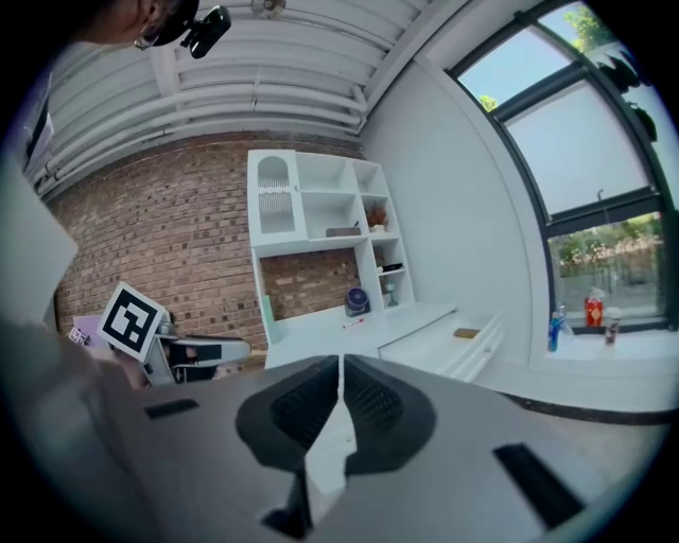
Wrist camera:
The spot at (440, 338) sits 69.0 centimeters from the camera.
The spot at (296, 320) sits 102.7 centimeters from the camera.
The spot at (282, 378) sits 6.8 centimeters from the camera.
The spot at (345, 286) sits 125.4 centimeters from the camera.
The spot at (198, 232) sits 86.9 centimeters from the camera.
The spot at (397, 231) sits 112.6 centimeters from the camera.
